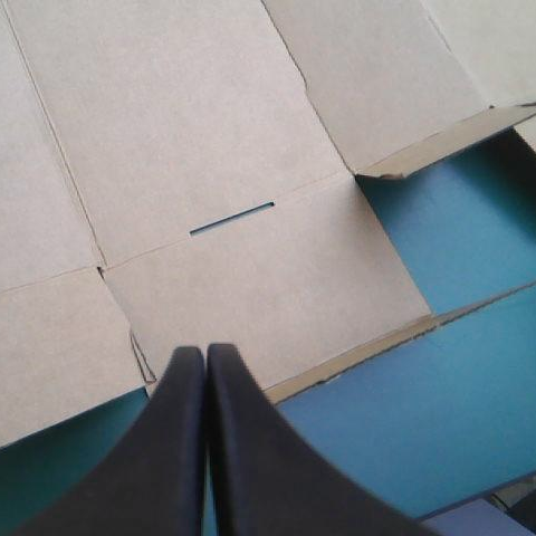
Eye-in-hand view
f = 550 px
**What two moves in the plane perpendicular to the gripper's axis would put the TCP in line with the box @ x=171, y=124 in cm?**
Jog 1.8 cm to the left and 1.6 cm up.

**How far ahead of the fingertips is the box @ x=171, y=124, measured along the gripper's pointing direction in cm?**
25.5 cm or so.

